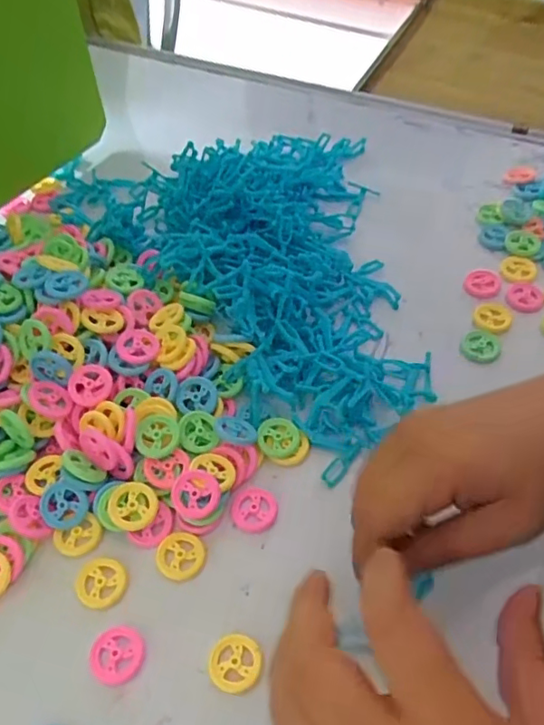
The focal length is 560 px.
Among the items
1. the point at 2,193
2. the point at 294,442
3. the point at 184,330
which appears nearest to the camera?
the point at 294,442

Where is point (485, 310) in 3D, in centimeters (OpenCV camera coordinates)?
(17.4, -4.1, 46.5)

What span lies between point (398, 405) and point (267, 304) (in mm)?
129

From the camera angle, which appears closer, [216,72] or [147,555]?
[147,555]

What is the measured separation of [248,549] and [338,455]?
0.089m

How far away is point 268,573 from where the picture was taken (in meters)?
0.333

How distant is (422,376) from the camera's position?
414 millimetres

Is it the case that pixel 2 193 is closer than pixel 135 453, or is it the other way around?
pixel 135 453

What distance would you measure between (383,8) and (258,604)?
2398mm

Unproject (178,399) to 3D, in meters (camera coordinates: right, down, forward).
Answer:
(-0.065, 0.027, 0.390)

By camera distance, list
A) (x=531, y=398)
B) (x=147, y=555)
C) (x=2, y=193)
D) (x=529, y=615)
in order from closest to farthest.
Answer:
1. (x=529, y=615)
2. (x=531, y=398)
3. (x=147, y=555)
4. (x=2, y=193)

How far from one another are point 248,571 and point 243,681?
6.3 cm

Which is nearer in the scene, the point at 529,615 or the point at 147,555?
the point at 529,615

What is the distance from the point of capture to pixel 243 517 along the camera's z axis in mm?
352

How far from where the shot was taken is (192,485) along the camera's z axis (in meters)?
0.340

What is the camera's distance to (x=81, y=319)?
410 mm

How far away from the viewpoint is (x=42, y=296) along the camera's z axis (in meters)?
0.407

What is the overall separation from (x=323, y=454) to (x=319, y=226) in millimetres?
236

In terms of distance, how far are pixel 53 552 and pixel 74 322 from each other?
162mm

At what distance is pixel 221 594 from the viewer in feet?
1.063

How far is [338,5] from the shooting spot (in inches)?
88.56

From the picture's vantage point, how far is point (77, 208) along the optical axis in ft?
1.782

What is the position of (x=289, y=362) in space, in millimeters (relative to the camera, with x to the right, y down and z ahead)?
(12, 1, 405)
